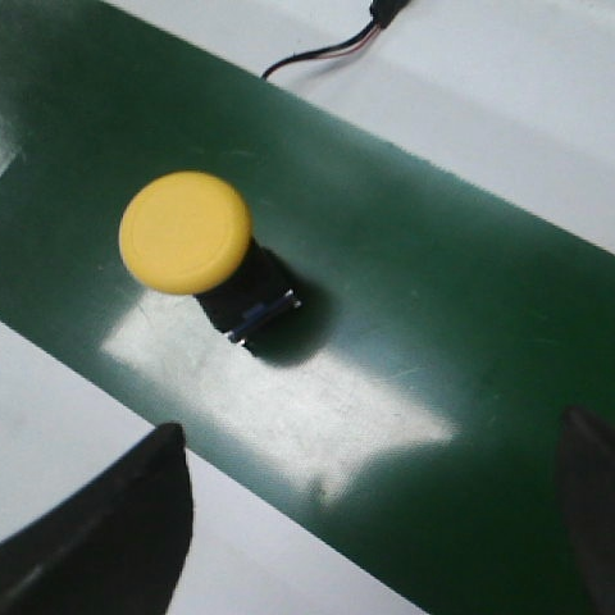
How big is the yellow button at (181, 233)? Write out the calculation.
True size ≈ 3.6 cm
Opposite edges: (119, 233), (250, 233)
Size in pixels = 250 − 119 = 131 px
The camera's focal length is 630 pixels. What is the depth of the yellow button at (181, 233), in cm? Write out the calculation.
Depth = focal length × true size ÷ size in pixels = 630 × 3.6 ÷ 131 = 17.3 cm
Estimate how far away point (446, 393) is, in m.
0.234
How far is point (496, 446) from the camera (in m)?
0.228
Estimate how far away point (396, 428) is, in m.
0.232
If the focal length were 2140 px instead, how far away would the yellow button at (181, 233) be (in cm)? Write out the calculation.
Depth = focal length × true size ÷ size in pixels = 2140 × 3.6 ÷ 131 = 58.8 cm
